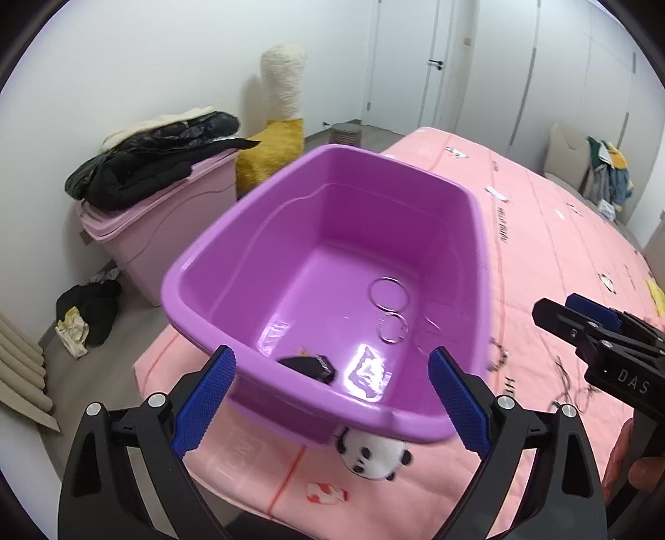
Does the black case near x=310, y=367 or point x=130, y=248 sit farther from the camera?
point x=130, y=248
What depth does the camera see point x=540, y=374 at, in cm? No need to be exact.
33 centimeters
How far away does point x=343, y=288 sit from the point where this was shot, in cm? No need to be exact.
41 centimeters
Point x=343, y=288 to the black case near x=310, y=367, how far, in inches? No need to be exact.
8 inches
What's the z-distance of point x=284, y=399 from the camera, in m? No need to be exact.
0.13 meters
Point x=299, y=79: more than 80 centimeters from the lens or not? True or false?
true
